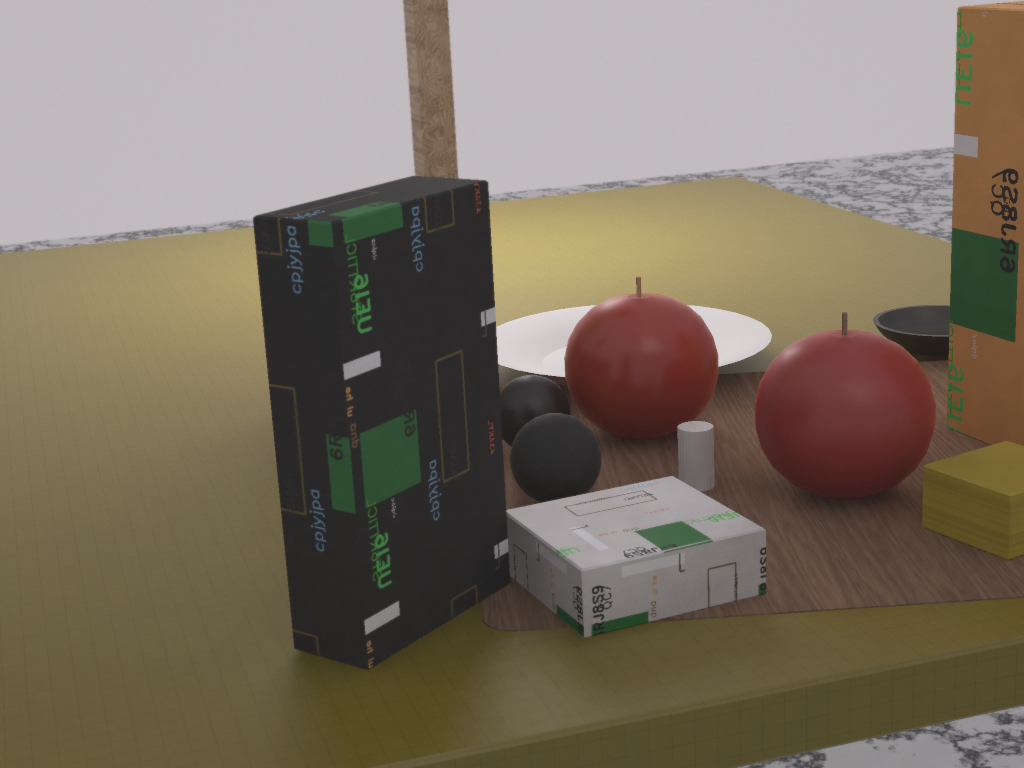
If I'm looking through this camera, how far away is the box at pixel [635, 554]?
Answer: Somewhere near 24.6 in.
What's the straight distance from the cap at pixel [696, 454] over to the block at pixel [978, 499]?
Answer: roughly 5.5 in
Is it the point at [812, 221] or the block at pixel [978, 499] that's farther from the camera?
Answer: The point at [812, 221] is the more distant one.
Answer this for the image: the cap at pixel [696, 454] closer to the camera than the point at [941, 324]?
Answer: Yep
